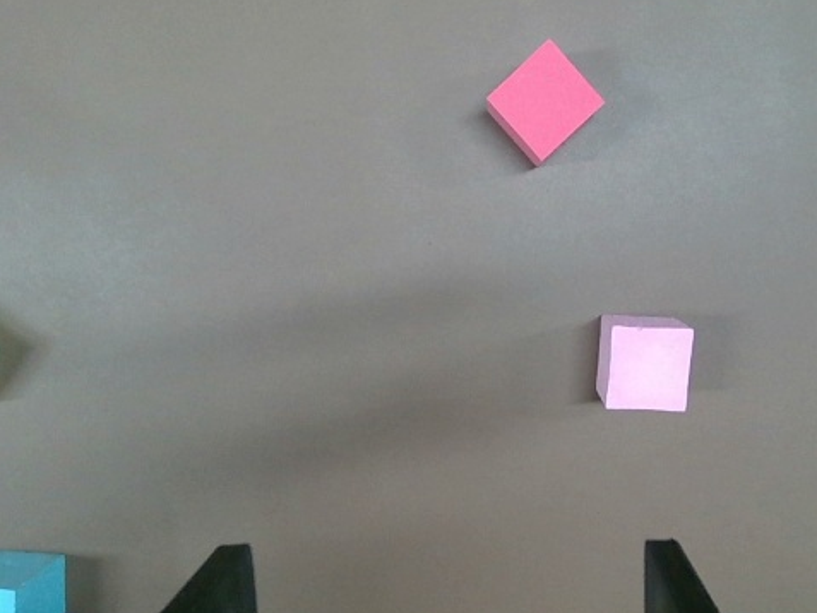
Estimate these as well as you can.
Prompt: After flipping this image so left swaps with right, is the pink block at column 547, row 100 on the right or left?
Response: left

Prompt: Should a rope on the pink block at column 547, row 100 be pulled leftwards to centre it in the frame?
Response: yes

